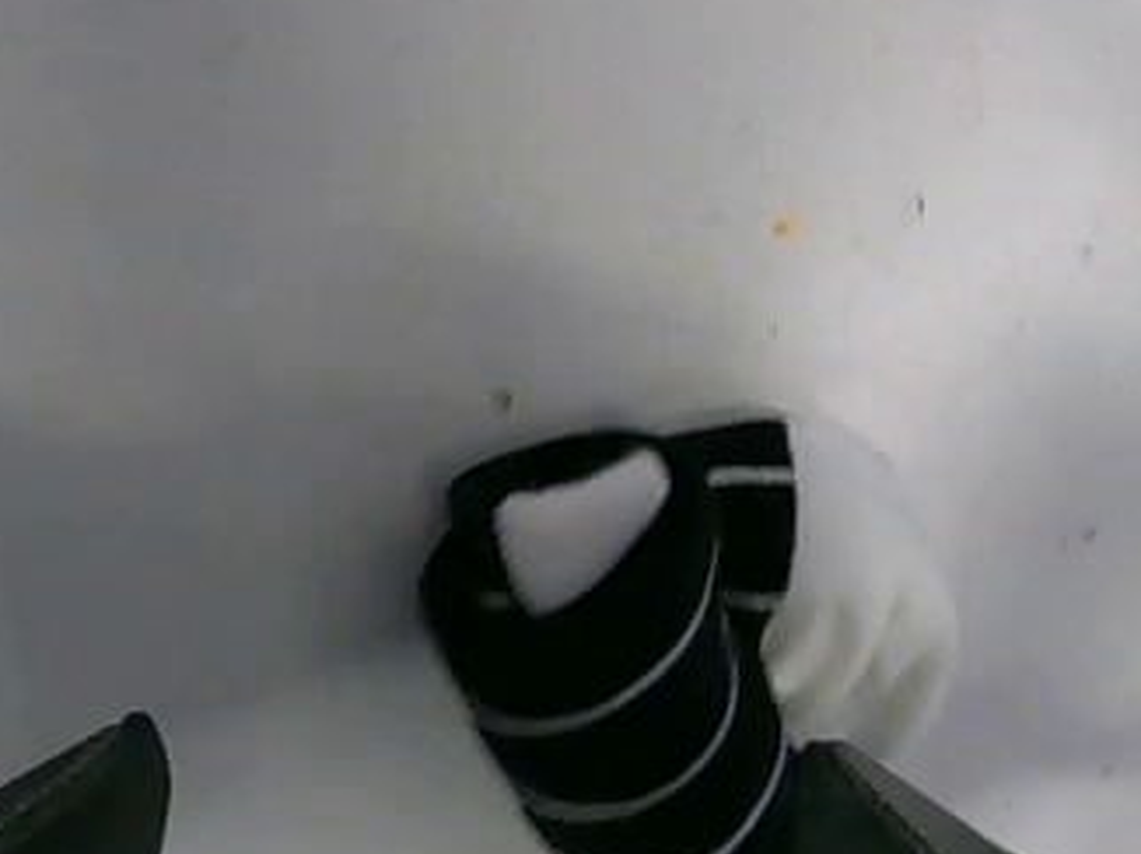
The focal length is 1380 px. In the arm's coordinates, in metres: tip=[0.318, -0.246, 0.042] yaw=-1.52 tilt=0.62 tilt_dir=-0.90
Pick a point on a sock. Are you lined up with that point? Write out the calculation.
Sock: at (572, 589)
Going straight down, the gripper lands at: (354, 623)
Offset right in the image ≈ 0.017 m
Offset up in the image ≈ 0.014 m
Image right, in the arm's axes = (cos(yaw), sin(yaw)) = (cos(-1.52), sin(-1.52)) = (0.051, -0.999)
Image up, in the arm's axes = (-sin(yaw), cos(yaw)) = (0.999, 0.051)
Move = offset right · image right + offset up · image up = 0.017 · (0.051, -0.999) + 0.014 · (0.999, 0.051) = (0.015, -0.016) m
Goal = tip + move = (0.318, -0.246) + (0.015, -0.016) = (0.333, -0.262) m
Length of the move = √(0.015² + (-0.016)²) = 0.022 m
Lined up (within 0.02 m)? 0.022 ≥ 0.02, so no
